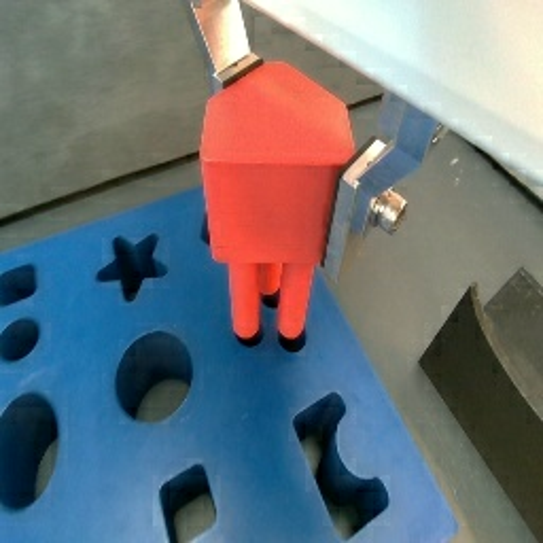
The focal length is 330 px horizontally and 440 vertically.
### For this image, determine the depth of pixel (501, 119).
~6.3 cm

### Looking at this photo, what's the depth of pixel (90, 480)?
~15.9 cm

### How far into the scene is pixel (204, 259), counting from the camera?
~23.0 cm

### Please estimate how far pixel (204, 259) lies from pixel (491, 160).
~38.0 cm

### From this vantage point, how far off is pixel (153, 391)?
~23.1 cm

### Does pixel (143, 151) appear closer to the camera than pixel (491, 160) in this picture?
yes

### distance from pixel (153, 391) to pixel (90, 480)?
~7.4 cm

